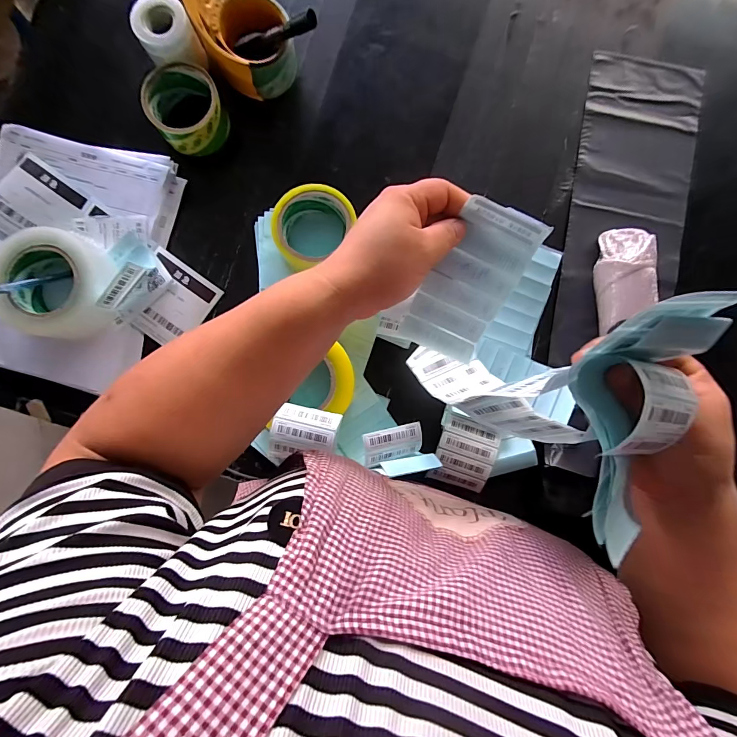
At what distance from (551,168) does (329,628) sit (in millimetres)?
553

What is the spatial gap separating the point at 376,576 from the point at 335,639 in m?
0.041

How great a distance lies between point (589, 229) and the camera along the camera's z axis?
46.5 cm

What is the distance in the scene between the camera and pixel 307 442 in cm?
39.7

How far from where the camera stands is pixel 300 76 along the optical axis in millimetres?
481

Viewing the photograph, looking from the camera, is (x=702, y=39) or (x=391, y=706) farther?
(x=702, y=39)

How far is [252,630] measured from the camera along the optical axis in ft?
0.506

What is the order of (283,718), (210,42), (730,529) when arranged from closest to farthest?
(283,718)
(730,529)
(210,42)

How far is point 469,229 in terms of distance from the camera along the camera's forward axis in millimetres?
290

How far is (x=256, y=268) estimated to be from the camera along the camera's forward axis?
0.460m

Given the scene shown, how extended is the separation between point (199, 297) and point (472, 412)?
359 mm

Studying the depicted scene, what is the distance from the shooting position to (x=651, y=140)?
48.4cm

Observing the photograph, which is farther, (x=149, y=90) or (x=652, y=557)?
(x=149, y=90)

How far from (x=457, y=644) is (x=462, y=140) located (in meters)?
0.530

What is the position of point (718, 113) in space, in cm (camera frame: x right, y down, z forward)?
(45.4, -33.0, 47.0)

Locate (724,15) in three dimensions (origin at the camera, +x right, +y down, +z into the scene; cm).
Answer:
(47.4, -47.0, 48.4)

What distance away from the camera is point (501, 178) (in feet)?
1.549

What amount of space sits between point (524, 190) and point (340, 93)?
0.905 feet

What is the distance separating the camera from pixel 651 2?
1.599ft

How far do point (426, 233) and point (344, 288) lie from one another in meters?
0.070

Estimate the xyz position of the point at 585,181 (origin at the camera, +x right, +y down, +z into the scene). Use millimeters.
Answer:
(282, -243, 473)

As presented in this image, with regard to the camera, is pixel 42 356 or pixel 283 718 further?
pixel 42 356

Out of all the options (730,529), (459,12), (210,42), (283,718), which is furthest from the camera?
(459,12)
